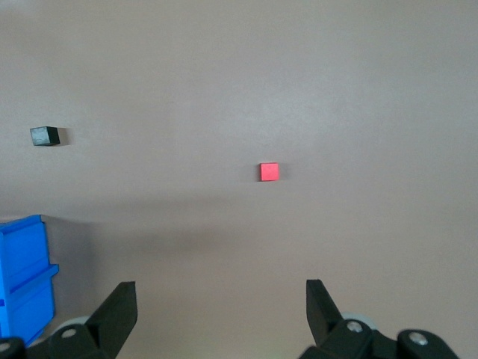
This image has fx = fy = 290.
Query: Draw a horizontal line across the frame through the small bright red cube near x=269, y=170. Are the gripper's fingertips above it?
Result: No.
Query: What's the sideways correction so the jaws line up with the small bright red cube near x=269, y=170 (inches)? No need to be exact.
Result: Right 3 inches.
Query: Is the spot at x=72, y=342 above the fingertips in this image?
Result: No.
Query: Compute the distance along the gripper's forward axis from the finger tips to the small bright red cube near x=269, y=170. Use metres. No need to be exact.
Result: 0.44 metres.
